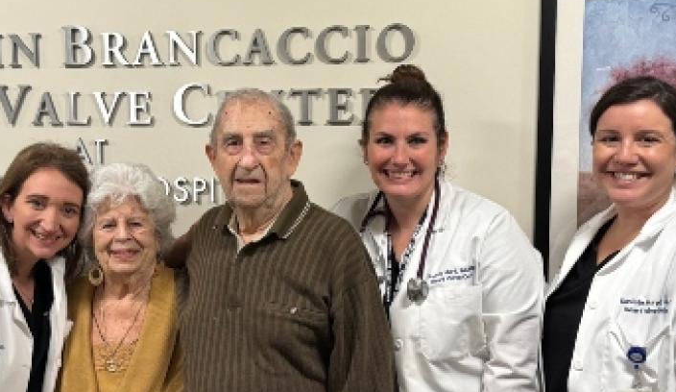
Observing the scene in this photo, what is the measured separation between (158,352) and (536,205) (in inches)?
41.2

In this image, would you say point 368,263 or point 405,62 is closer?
point 368,263

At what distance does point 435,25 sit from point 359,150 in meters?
0.38

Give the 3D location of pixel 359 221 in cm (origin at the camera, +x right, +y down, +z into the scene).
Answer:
(5, 6, 202)

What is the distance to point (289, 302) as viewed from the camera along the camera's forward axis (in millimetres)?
1656

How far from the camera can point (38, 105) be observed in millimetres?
2389

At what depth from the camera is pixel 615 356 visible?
1.63 m

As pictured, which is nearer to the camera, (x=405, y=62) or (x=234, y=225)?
(x=234, y=225)

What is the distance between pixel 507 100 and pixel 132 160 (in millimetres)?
1054

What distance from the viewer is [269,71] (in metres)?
2.30

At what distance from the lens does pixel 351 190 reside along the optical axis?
7.56 feet

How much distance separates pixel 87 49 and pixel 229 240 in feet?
2.98

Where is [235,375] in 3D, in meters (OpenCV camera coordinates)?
(-0.20, 0.35, 1.63)

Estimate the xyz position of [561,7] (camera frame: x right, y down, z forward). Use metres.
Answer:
(0.56, -0.47, 2.16)

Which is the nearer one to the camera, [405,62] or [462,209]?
[462,209]

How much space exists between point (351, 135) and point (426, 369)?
0.75 m

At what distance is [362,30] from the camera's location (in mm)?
2245

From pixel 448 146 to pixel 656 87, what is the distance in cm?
65

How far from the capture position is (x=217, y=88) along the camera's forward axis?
232 cm

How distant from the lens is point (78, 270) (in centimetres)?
190

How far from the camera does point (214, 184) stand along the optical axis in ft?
7.72
